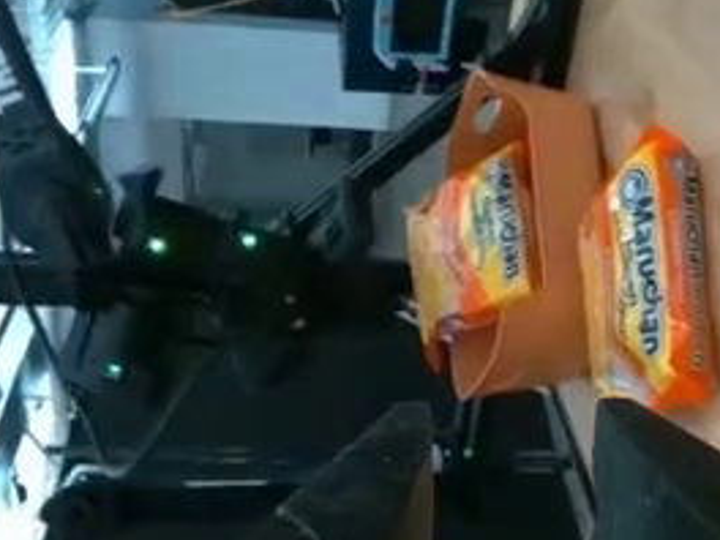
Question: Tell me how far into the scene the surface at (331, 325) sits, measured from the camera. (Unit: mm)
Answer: 711mm.

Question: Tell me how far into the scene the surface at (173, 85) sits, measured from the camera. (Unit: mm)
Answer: 4907mm.

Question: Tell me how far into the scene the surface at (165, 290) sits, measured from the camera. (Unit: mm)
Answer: 588mm.

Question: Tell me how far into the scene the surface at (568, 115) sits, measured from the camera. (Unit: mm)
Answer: 554mm.

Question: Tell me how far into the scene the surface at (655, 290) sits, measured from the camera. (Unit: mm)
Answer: 410mm.

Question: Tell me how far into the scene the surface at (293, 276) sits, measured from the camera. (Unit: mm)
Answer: 650mm.

